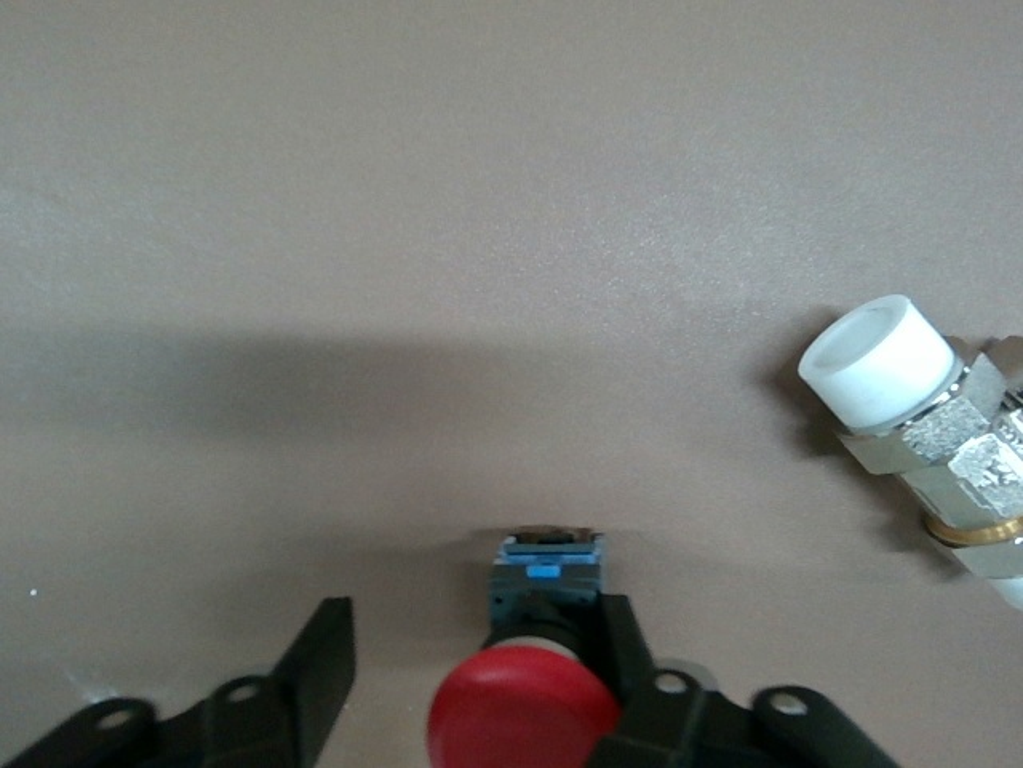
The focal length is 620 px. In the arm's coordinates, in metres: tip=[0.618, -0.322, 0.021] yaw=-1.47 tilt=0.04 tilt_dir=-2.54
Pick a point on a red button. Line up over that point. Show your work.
Red button: at (526, 714)
Going straight down, the gripper lands at: (477, 625)
Offset right in the picture ≈ 0.011 m
Offset up in the picture ≈ 0.000 m
Picture right, in the arm's axes = (cos(yaw), sin(yaw)) = (cos(-1.47), sin(-1.47)) = (0.101, -0.995)
Picture up, in the arm's axes = (-sin(yaw), cos(yaw)) = (0.995, 0.101)
Move = offset right × picture right + offset up × picture up = 0.011 × (0.101, -0.995) + 0.000 × (0.995, 0.101) = (0.001, -0.011) m
Goal = tip + move = (0.618, -0.322) + (0.001, -0.011) = (0.619, -0.333) m
Distance to move = √(0.001² + (-0.011)²) = 0.011 m
Lined up already (within 0.02 m)? 0.011 < 0.02, so yes
